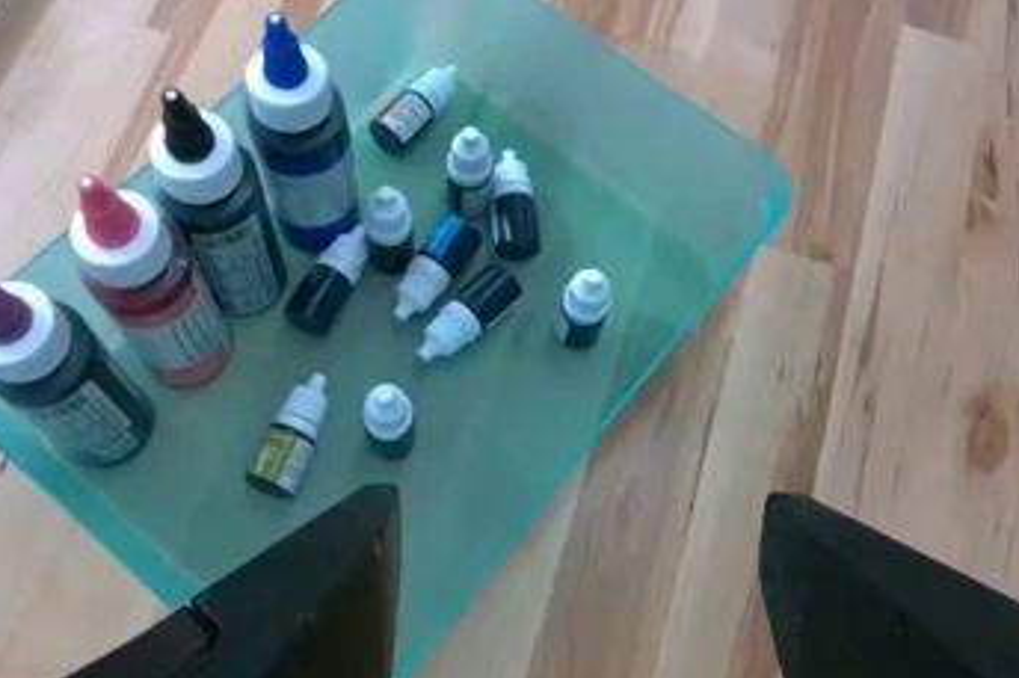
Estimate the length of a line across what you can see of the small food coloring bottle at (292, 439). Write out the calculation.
Actual size: about 4.9 cm
Edges: (266, 492), (323, 378)
Size in the image = sqrt((323 - 266)^2 + (492 - 378)^2) = 127 px
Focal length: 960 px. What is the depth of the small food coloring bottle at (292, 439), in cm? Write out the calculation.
Depth = focal length * actual size / size in the image = 960 * 4.9 / 127 = 37.0 cm
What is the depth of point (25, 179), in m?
0.407
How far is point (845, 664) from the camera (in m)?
0.087
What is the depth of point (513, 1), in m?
0.379
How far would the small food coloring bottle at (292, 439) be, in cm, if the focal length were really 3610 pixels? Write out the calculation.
Depth = focal length * actual size / size in the image = 3610 * 4.9 / 127 = 139.3 cm
